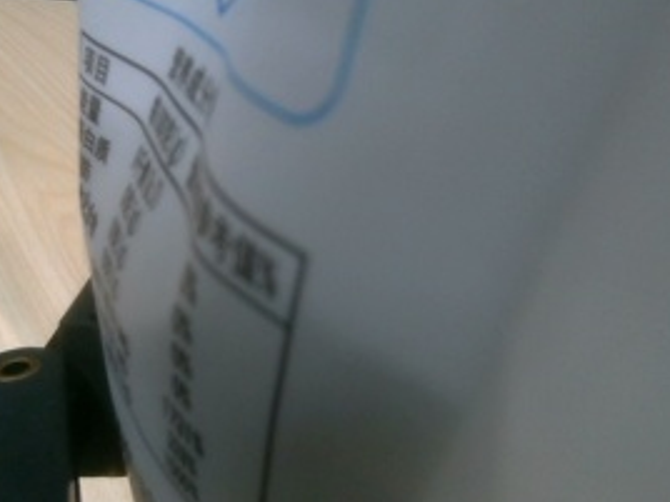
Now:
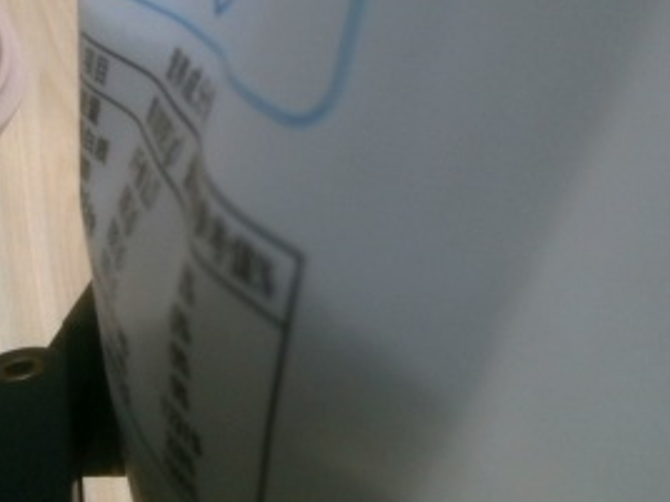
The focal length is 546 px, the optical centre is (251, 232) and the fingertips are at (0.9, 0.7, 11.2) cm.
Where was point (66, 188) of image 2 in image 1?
[54, 213]
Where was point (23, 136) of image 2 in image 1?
out of view
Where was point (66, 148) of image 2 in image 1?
[45, 184]
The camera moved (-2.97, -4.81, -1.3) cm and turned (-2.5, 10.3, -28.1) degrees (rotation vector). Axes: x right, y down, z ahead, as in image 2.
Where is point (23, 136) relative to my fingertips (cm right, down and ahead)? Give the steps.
Same point in image 1: out of view, so can't triangulate
Estimated depth ≈ 24.2 cm
Right of the camera = (x − centre x) × depth / focal length = (23 − 251) × 24.2 / 546 = -10.1 cm
Down from the camera = (y − centre y) × depth / focal length = (136 − 232) × 24.2 / 546 = -4.3 cm
Offset = (right, down, depth) − fingertips = (-10.1, -4.3, 24.2) − (0.9, 0.7, 11.2) = (-11.0, -5.0, 13.0) cm
Between the fingers? no
